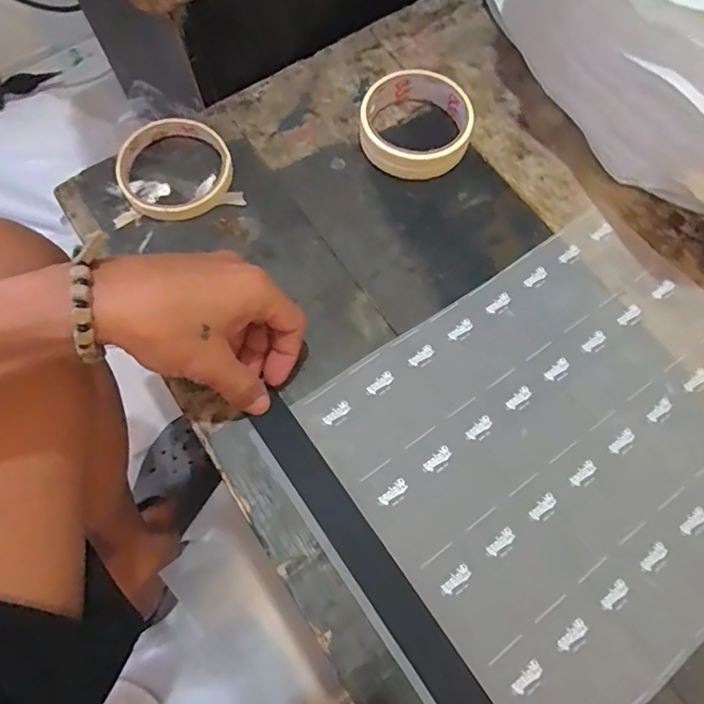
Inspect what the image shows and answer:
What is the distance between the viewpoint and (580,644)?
303 millimetres

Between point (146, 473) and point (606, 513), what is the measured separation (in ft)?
1.809

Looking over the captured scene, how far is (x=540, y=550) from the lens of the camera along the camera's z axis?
324 mm

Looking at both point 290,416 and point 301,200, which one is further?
point 301,200

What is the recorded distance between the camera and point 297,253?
1.295 feet

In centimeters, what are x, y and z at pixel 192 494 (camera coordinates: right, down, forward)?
(-19.2, 17.2, 63.3)

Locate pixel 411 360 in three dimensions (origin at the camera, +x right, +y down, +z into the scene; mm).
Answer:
(41, 6, 365)

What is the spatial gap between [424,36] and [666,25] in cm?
21.8

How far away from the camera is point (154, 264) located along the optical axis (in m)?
0.282

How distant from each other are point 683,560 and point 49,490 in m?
0.416

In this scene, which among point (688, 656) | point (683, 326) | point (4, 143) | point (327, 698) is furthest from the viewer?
point (4, 143)

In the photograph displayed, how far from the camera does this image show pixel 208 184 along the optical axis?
0.410 metres

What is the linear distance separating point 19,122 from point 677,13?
3.371 ft

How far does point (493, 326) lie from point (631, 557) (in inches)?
6.71

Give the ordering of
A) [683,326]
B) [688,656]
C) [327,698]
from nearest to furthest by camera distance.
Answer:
[688,656], [683,326], [327,698]

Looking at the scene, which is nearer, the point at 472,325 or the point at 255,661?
the point at 472,325

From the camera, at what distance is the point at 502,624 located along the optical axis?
1.006 feet

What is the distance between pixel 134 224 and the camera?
0.400 meters

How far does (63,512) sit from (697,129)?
20.37 inches

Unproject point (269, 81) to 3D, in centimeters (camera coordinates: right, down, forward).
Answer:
(-7.0, -23.0, 44.6)

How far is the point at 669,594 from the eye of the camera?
0.316m

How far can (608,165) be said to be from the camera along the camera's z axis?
1.397 feet

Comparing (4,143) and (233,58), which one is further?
(4,143)
